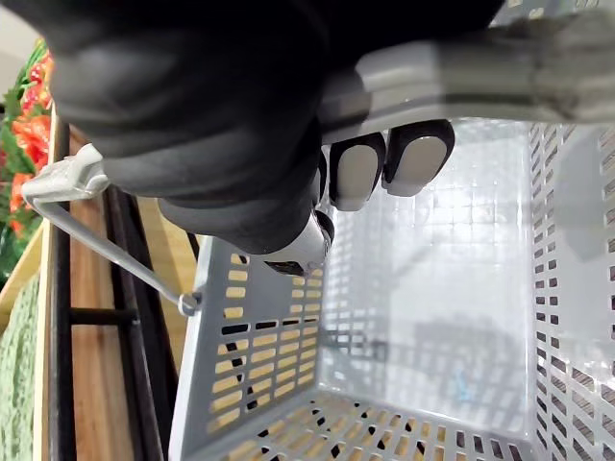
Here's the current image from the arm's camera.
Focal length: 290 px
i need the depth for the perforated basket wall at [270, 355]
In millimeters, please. 275
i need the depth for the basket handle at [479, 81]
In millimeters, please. 59
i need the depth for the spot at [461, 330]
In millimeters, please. 287
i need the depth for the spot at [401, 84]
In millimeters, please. 65
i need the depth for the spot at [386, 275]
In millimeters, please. 325
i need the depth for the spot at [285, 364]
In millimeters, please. 294
